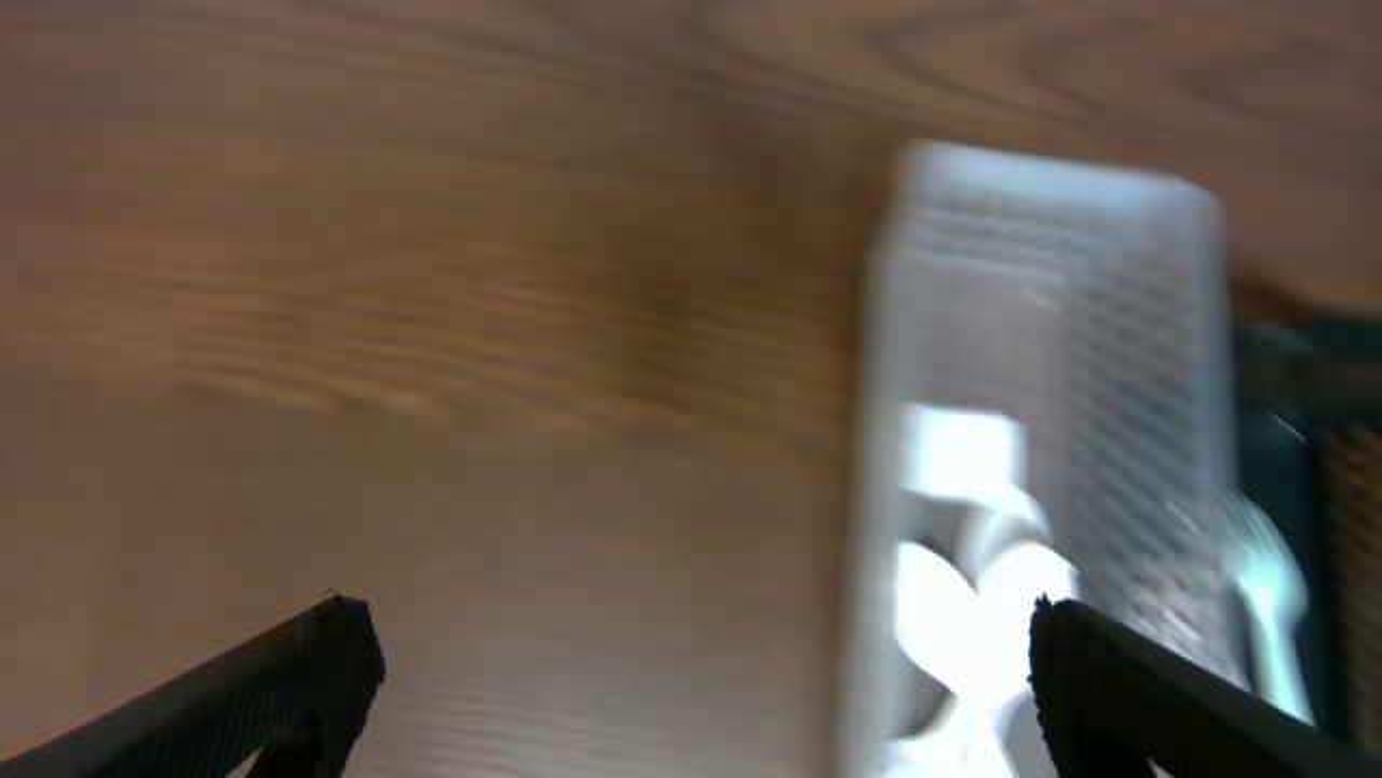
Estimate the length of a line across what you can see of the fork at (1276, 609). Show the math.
Physical span ≈ 2.8 cm
Opposite edges: (1249, 615), (1306, 603)
Apparent span = √((1306 - 1249)² + (615 - 603)²) = 58 px
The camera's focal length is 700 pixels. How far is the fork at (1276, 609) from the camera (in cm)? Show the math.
Distance from the camera = focal length × physical span / apparent span = 700 × 2.8 / 58 = 33.8 cm
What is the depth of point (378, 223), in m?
0.36
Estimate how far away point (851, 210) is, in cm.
38.5
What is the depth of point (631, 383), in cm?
35.4
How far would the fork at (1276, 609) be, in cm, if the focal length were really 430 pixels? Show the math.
Distance from the camera = focal length × physical span / apparent span = 430 × 2.8 / 58 = 20.8 cm
